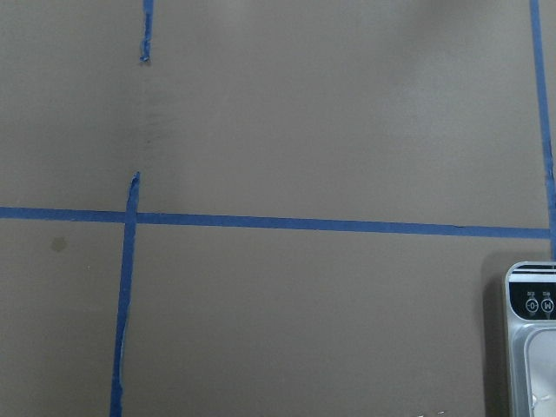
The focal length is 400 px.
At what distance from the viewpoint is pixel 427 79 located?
0.403m

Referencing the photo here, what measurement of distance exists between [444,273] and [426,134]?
0.442 ft

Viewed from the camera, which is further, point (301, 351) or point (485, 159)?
point (485, 159)

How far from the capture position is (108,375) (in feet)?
1.118

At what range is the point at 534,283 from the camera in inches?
14.19

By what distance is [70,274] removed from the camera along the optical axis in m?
0.350

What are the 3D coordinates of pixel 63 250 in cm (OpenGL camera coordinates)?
(-18.7, -3.5, -35.2)

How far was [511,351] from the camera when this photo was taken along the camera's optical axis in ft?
1.147

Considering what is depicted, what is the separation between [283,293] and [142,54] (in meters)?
0.260

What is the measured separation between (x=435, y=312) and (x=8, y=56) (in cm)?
46.0

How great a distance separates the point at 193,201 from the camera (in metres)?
0.368

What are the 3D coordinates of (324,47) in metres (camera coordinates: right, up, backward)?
(0.045, 0.162, -0.399)

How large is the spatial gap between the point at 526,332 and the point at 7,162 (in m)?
0.477

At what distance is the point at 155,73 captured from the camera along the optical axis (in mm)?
381

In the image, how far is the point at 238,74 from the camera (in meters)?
0.388

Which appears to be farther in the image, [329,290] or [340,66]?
[340,66]

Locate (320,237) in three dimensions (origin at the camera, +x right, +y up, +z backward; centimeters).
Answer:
(3.8, -2.5, -37.2)

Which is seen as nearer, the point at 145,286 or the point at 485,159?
the point at 145,286

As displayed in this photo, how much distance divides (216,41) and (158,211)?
17.4cm

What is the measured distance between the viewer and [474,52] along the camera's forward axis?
0.412 metres

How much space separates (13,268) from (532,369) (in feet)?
1.470
